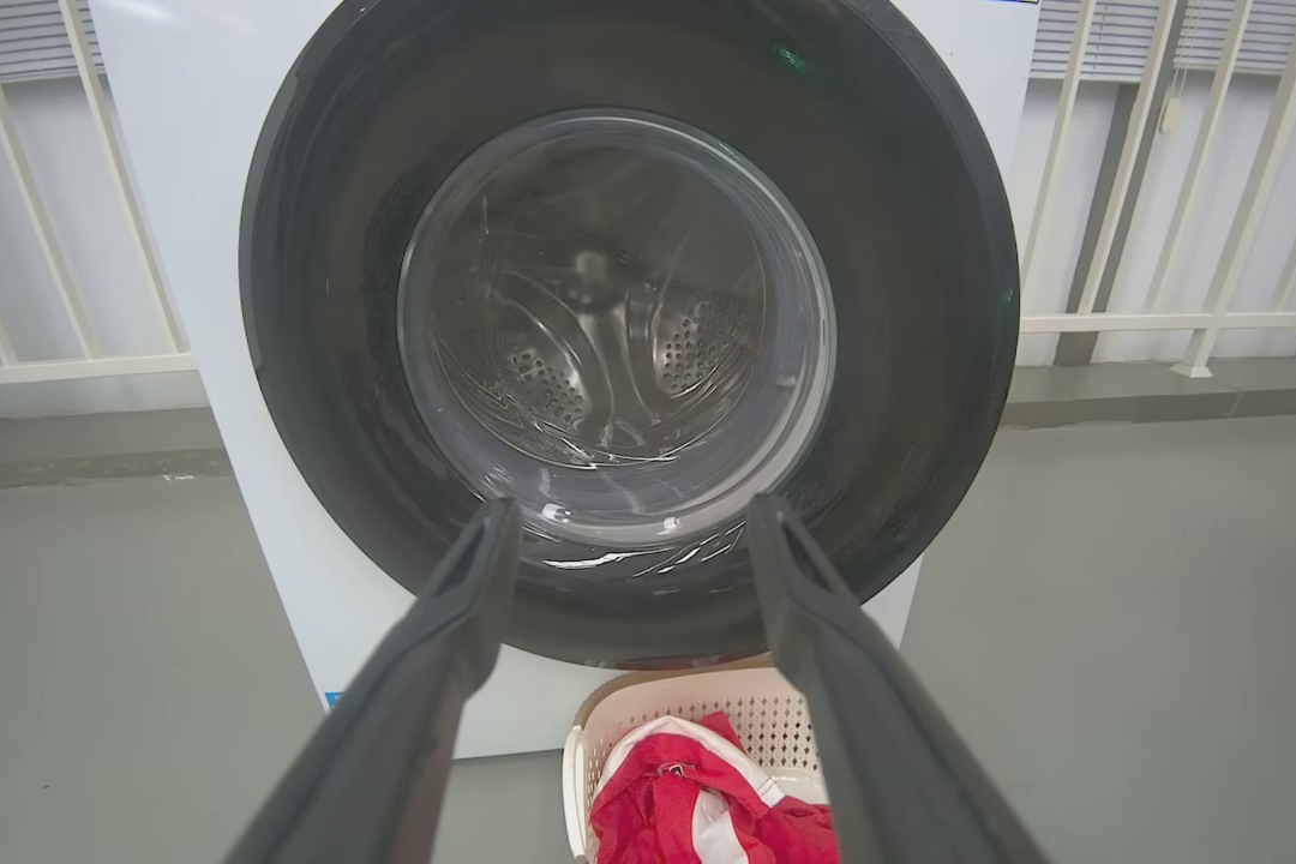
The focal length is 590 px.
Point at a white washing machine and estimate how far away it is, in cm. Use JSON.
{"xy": [587, 244], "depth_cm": 44.4}
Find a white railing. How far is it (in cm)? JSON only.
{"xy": [96, 364], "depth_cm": 129.4}
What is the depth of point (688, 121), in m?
0.368
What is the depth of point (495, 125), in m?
0.369
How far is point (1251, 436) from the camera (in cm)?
137.6
